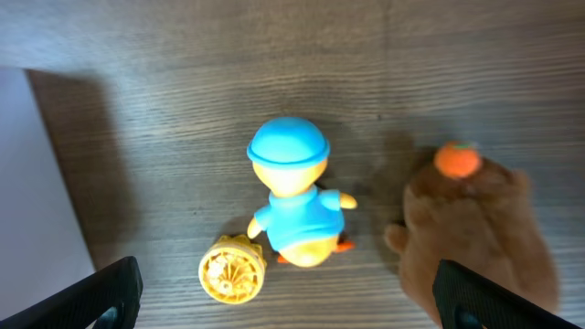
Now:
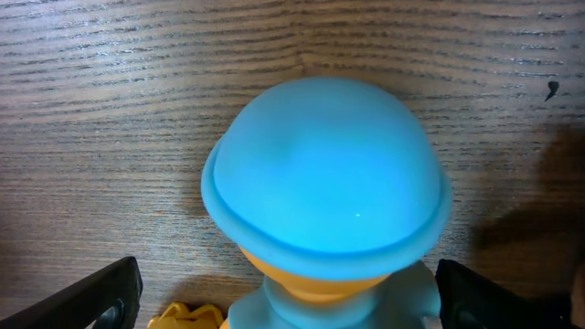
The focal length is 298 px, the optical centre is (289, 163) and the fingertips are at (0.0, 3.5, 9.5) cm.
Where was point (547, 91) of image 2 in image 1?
[378, 118]
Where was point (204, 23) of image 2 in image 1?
[245, 98]
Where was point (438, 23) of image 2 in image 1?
[333, 96]
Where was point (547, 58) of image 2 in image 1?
[374, 107]
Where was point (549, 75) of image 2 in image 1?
[377, 112]
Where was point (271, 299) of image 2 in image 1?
[271, 199]
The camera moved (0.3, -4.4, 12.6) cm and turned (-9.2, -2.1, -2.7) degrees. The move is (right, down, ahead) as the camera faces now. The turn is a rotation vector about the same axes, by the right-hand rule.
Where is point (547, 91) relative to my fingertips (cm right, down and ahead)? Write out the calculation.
Same point in image 1: (378, 118)
Lens distortion: small
Without the rotation = (378, 118) rotated by (9.2, 2.1, 2.7) degrees = (397, 71)
Shift in x = 397 − 547 = -150 px
Pixels from centre = 397 − 289 = 108 px
Depth = (focal length × move right − pixels from centre × move ahead) / shift = (298 × 0.3 − 108 × 12.6) / (-150) = (89.4 − 1360.8) / (-150) = -1271.4 / (-150) = 8.5 cm
Right of the camera = (x − centre x) × depth / focal length = (547 − 289) × 8.5 / 298 = 7.4 cm
Down from the camera = (y − centre y) × depth / focal length = (91 − 163) × 8.5 / 298 = -2.1 cm
From the fingertips = (right, down, depth) − fingertips = (7.4, -2.1, 8.5) − (0.0, 3.5, 9.5) = (7.4, -5.6, -1.0) cm
If I closed now, would that point be between the fingertips? no
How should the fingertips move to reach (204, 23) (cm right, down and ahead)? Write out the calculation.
Same point in image 1: (245, 98)
Lens distortion: small
Without the rotation = (245, 98) rotated by (9.2, 2.1, 2.7) degrees = (259, 44)
Shift in x = 259 − 204 = 55 px
Pixels from centre = 259 − 289 = -30 px
Depth = (focal length × move right − pixels from centre × move ahead) / shift = (298 × 0.3 − (-30) × 12.6) / 55 = (89.4 − (-378)) / 55 = 467.4 / 55 = 8.5 cm
Right of the camera = (x − centre x) × depth / focal length = (204 − 289) × 8.5 / 298 = -2.4 cm
Down from the camera = (y − centre y) × depth / focal length = (23 − 163) × 8.5 / 298 = -4.0 cm
From the fingertips = (right, down, depth) − fingertips = (-2.4, -4.0, 8.5) − (0.0, 3.5, 9.5) = (-2.4, -7.5, -1.0) cm
If I closed now, would that point be between the fingertips? no
